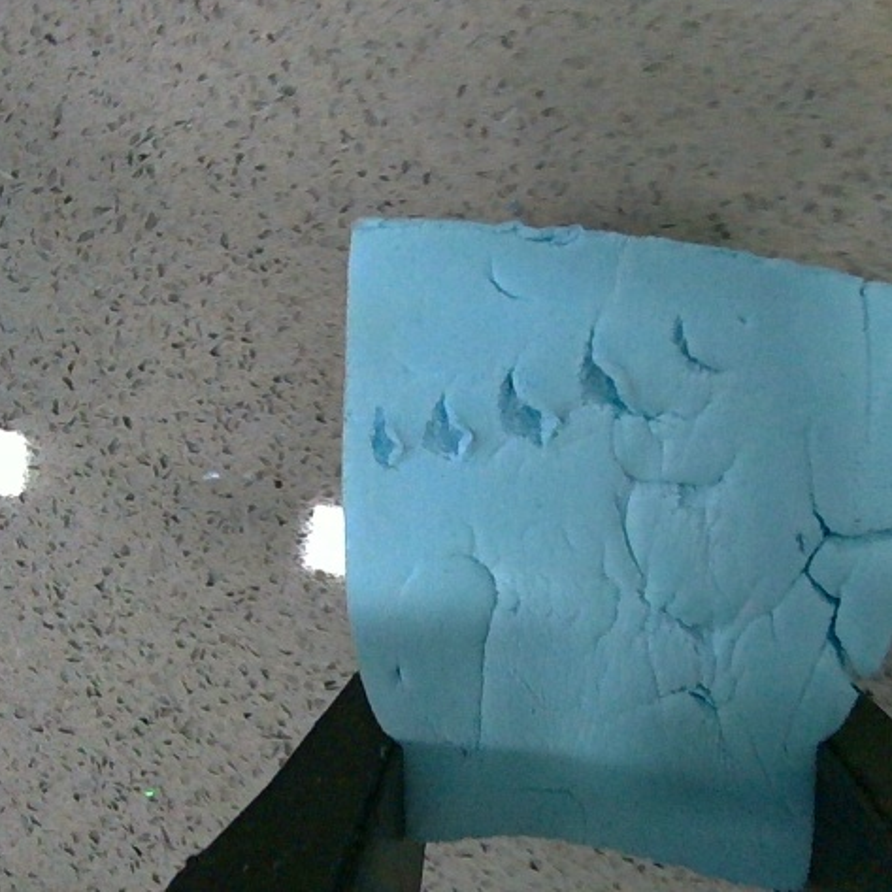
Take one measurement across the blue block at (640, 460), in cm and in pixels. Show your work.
Actual size ≈ 6.0 cm
Opposite edges: (589, 843), (670, 241)
Size in pixels = √((670 - 589)² + (843 - 241)²) = 607 px
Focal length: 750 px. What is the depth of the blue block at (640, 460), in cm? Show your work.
Distance = focal length · actual size / size in pixels = 750 · 6.0 / 607 = 7.4 cm
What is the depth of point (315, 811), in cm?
6.3
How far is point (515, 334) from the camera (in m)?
0.07
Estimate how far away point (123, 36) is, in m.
0.16
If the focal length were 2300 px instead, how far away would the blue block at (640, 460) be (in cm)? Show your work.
Distance = focal length · actual size / size in pixels = 2300 · 6.0 / 607 = 22.7 cm
